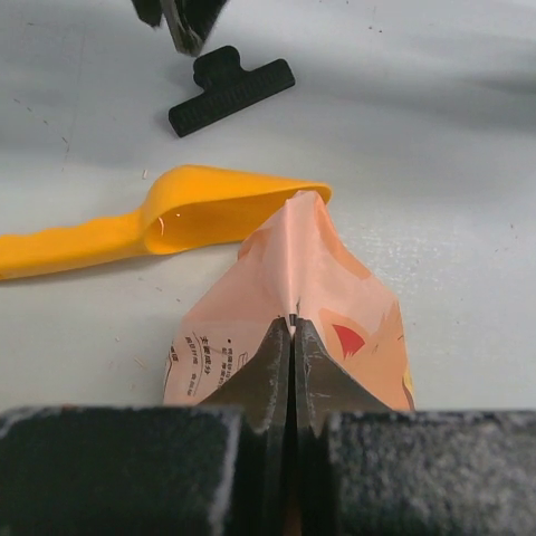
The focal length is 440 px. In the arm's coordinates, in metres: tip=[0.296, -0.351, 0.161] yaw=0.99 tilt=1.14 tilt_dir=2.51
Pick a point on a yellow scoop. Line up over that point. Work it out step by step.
Yellow scoop: at (195, 207)
Spot straight below the gripper: (292, 323)
Gap right in the image ~ -0.047 m
Gap up in the image ~ 0.083 m
Image right, in the arm's axes = (cos(yaw), sin(yaw)) = (cos(0.99), sin(0.99)) = (0.549, 0.836)
Image up, in the arm's axes = (-sin(yaw), cos(yaw)) = (-0.836, 0.549)
Move = gap right * image right + gap up * image up = -0.047 * (0.549, 0.836) + 0.083 * (-0.836, 0.549) = (-0.095, 0.006) m
Goal = tip + move = (0.296, -0.351) + (-0.095, 0.006) = (0.201, -0.345) m
Length of the move = sqrt((-0.095)**2 + 0.006**2) = 0.095 m
Already lined up (within 0.02 m)? 0.095 >= 0.02, so no
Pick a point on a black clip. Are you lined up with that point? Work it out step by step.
Black clip: at (232, 88)
Spot straight below the gripper: (292, 323)
Gap right in the image ~ -0.030 m
Gap up in the image ~ 0.194 m
Image right, in the arm's axes = (cos(yaw), sin(yaw)) = (cos(0.99), sin(0.99)) = (0.549, 0.836)
Image up, in the arm's axes = (-sin(yaw), cos(yaw)) = (-0.836, 0.549)
Move = gap right * image right + gap up * image up = -0.030 * (0.549, 0.836) + 0.194 * (-0.836, 0.549) = (-0.179, 0.081) m
Goal = tip + move = (0.296, -0.351) + (-0.179, 0.081) = (0.117, -0.270) m
Length of the move = sqrt((-0.179)**2 + 0.081**2) = 0.196 m
Lined up (within 0.02 m)? 0.196 >= 0.02, so no
